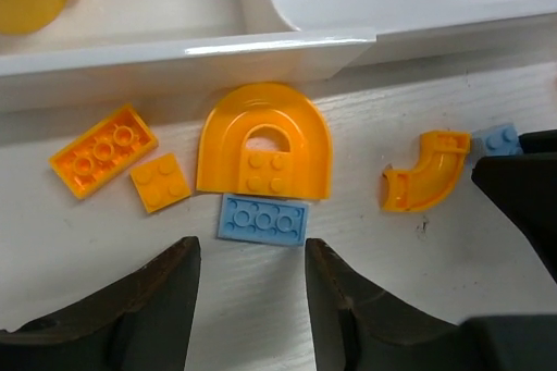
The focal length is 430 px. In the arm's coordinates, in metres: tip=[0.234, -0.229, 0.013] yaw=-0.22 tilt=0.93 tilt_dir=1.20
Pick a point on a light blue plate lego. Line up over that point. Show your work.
Light blue plate lego: at (261, 220)
Spot straight below the gripper: (254, 245)
Offset right in the image ≈ 0.003 m
Offset up in the image ≈ 0.009 m
Image right, in the arm's axes = (cos(yaw), sin(yaw)) = (cos(-0.22), sin(-0.22)) = (0.976, -0.218)
Image up, in the arm's axes = (-sin(yaw), cos(yaw)) = (0.218, 0.976)
Move = offset right · image right + offset up · image up = 0.003 · (0.976, -0.218) + 0.009 · (0.218, 0.976) = (0.005, 0.008) m
New position = tip + move = (0.234, -0.229) + (0.005, 0.008) = (0.239, -0.221) m
Distance to move = √(0.005² + 0.008²) = 0.009 m
Lined up already (within 0.02 m)? 0.009 < 0.02, so yes
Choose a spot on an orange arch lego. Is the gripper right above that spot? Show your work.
Orange arch lego: at (264, 143)
Spot straight below the gripper: (254, 245)
Offset right in the image ≈ 0.004 m
Offset up in the image ≈ 0.037 m
Image right, in the arm's axes = (cos(yaw), sin(yaw)) = (cos(-0.22), sin(-0.22)) = (0.976, -0.218)
Image up, in the arm's axes = (-sin(yaw), cos(yaw)) = (0.218, 0.976)
Move = offset right · image right + offset up · image up = 0.004 · (0.976, -0.218) + 0.037 · (0.218, 0.976) = (0.012, 0.035) m
New position = tip + move = (0.234, -0.229) + (0.012, 0.035) = (0.246, -0.194) m
Distance to move = √(0.012² + 0.035²) = 0.037 m
Lined up (within 0.02 m)? 0.037 ≥ 0.02, so no
